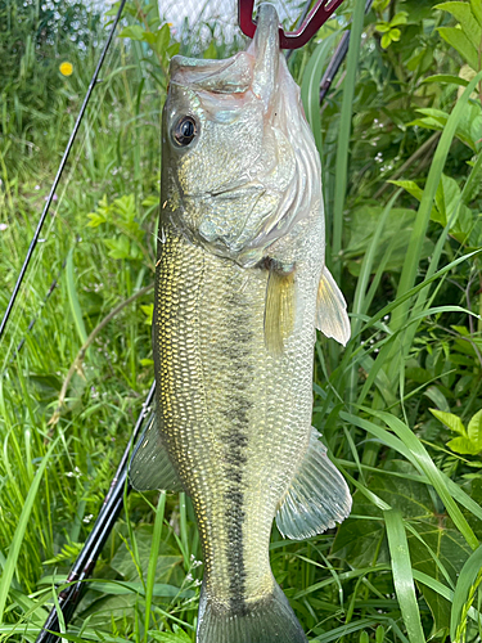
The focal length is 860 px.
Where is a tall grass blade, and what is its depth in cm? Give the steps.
Pixel: (153, 560)
Opposite edges: (144, 642), (162, 491)
Size in the image = √((162 − 144)² + (642 − 491)²) = 152 px
Actual size ≈ 10.5 cm
Depth = focal length × actual size ÷ size in the image = 860 × 10.5 ÷ 152 = 59.4 cm
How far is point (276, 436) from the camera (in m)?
0.505
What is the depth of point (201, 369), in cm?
49.9
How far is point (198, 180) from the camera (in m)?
0.501
